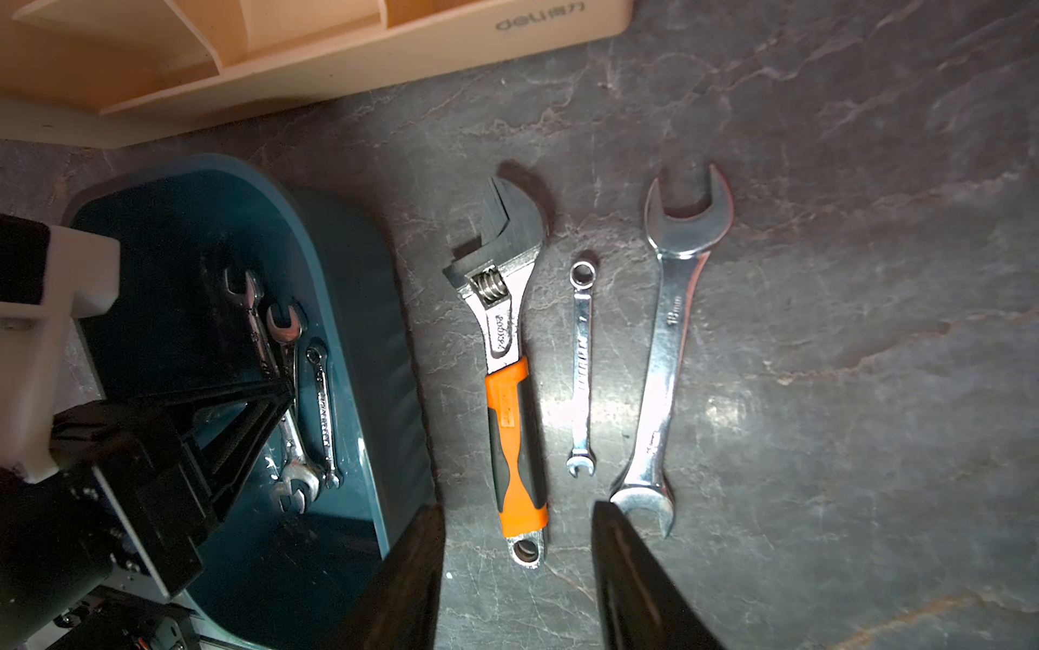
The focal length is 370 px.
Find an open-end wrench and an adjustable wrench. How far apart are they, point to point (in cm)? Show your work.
Open-end wrench: at (315, 350), depth: about 23.2 cm
Adjustable wrench: at (488, 278), depth: about 17.9 cm
Gap across the image: about 12.0 cm
Depth gap = 23.2 - 17.9 = 5.3 cm
Straight-line distance = sqrt(gap across the image^2 + depth gap^2) = sqrt(12.0^2 + 5.3^2) = 13.1 cm
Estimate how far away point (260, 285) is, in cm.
23.1
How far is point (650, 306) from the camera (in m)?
0.172
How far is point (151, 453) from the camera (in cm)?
14.7
